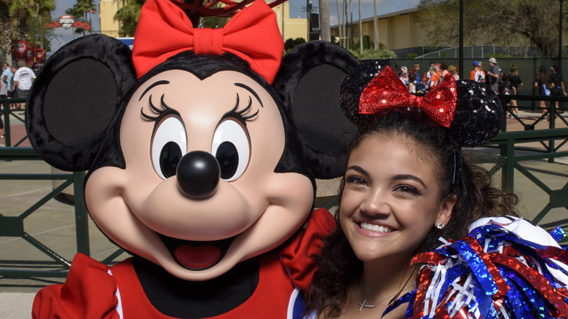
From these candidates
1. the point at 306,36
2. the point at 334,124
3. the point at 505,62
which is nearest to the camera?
the point at 334,124

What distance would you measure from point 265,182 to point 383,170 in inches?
22.3

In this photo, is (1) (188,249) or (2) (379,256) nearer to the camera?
(2) (379,256)

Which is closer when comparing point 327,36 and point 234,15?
point 234,15

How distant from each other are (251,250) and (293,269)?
0.22 meters

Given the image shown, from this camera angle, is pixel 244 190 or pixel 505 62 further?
pixel 505 62

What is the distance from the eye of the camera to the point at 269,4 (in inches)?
112

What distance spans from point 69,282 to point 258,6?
136cm

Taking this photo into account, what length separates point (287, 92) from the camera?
247 centimetres

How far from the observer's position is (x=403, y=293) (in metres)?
1.77

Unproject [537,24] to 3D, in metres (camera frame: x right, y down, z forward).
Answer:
(11.89, -6.33, 26.27)

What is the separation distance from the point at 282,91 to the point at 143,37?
0.63m

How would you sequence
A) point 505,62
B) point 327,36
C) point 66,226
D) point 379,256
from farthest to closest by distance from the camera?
point 505,62, point 327,36, point 66,226, point 379,256

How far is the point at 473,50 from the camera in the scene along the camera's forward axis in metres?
34.4

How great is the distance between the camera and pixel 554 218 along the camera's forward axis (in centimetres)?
602

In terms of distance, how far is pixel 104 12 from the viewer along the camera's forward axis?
65.0m

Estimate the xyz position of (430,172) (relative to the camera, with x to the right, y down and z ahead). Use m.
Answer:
(0.44, 0.04, 1.68)

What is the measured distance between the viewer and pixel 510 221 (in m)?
1.60

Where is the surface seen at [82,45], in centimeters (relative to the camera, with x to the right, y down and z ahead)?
(-89, -50, 248)

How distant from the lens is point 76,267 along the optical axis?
2068mm

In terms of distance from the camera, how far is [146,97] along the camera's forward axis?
215cm

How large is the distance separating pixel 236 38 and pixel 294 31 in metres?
69.4

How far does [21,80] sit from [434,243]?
1505 centimetres
